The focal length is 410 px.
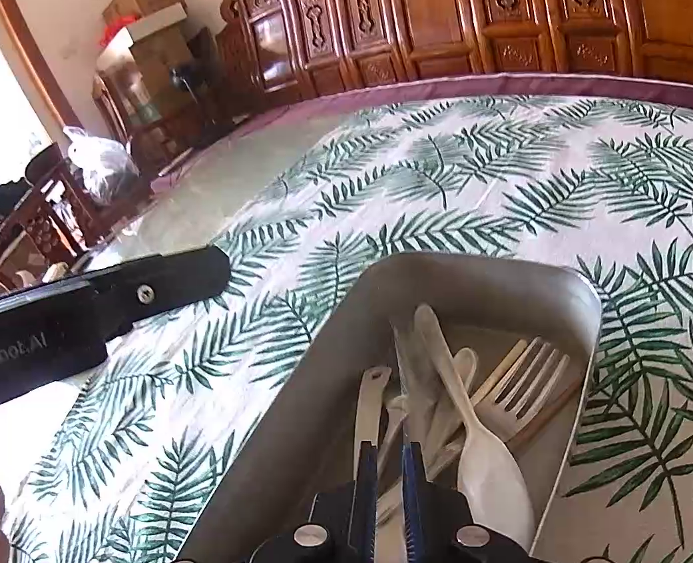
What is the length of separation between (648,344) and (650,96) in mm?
842

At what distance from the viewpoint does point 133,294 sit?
104 mm

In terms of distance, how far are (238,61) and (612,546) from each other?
6.486ft

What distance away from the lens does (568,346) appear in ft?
0.596

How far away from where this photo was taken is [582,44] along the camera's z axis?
846 millimetres

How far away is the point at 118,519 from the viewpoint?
0.710ft

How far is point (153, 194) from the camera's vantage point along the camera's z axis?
1533mm

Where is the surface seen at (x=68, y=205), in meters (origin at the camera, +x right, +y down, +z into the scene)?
(-1.005, -0.321, 1.227)

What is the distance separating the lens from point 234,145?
84.2cm

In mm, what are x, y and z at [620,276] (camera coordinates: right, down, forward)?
(169, -10, 215)

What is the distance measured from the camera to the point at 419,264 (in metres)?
0.214

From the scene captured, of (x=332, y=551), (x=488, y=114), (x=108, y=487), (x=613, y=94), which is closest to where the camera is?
(x=332, y=551)

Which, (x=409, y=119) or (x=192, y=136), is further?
(x=192, y=136)

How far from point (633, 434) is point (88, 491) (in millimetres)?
369

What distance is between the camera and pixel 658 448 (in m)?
0.133

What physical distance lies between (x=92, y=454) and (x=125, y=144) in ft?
5.531

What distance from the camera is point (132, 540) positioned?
20.0cm

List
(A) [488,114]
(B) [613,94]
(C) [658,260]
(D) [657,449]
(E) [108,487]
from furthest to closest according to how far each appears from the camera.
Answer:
(B) [613,94]
(A) [488,114]
(E) [108,487]
(C) [658,260]
(D) [657,449]

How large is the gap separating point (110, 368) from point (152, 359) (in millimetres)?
67

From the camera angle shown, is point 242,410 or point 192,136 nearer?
point 242,410

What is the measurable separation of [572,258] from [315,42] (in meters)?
1.466

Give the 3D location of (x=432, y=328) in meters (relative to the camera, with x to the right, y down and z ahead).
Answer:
(0.047, 0.025, 0.220)

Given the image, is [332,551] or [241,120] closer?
[332,551]
